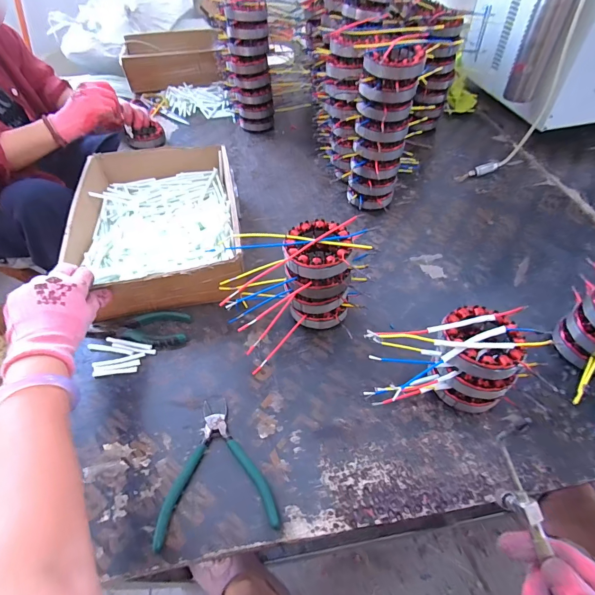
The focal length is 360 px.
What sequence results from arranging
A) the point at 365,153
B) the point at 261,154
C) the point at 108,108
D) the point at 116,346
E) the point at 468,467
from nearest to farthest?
the point at 468,467, the point at 116,346, the point at 365,153, the point at 108,108, the point at 261,154

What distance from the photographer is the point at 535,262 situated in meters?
0.601

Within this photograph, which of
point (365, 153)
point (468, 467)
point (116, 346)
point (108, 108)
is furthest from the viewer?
point (108, 108)

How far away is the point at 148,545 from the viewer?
354 millimetres

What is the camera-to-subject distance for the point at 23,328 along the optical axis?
0.362 m

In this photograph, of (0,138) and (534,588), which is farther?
(0,138)

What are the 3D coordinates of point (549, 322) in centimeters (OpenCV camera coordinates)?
(36.8, 3.7, 52.4)

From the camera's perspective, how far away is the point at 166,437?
423 millimetres

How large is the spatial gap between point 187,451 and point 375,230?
0.477 meters

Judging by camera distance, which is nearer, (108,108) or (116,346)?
(116,346)

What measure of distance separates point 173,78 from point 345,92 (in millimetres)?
645

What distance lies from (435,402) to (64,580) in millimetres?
390

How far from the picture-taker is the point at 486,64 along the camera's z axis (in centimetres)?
89.8

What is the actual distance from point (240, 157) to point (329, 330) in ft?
1.677

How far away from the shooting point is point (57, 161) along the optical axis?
1.003 m

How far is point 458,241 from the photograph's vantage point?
0.634m

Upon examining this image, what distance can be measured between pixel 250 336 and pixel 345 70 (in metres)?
0.471

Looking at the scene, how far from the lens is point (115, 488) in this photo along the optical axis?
38.7cm

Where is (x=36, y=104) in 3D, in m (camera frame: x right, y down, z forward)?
(-0.629, -0.465, 0.864)

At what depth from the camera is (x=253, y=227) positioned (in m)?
0.658

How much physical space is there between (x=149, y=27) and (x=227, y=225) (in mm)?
1063

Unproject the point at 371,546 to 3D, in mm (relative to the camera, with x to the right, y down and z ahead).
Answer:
(167, 563, 811)

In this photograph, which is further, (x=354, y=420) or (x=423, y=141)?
(x=423, y=141)
